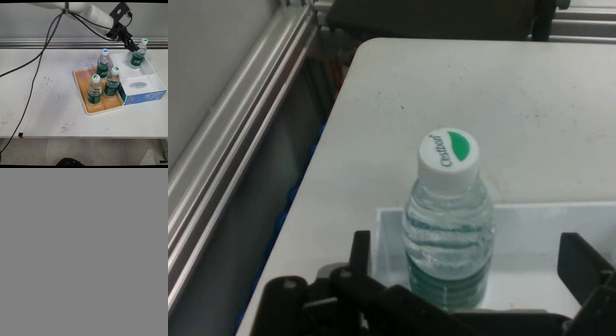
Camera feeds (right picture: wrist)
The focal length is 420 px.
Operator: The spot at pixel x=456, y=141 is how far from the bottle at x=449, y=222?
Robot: Around 0.051 m.
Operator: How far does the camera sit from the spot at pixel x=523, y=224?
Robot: That's 0.339 m.
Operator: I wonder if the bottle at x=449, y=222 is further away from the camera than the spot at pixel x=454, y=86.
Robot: no
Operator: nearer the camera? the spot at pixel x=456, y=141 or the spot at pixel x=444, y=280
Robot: The spot at pixel x=456, y=141 is closer to the camera.
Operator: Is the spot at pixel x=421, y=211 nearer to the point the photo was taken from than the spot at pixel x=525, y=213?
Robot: yes
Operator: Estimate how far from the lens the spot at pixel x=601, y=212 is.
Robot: The depth is 0.321 m.
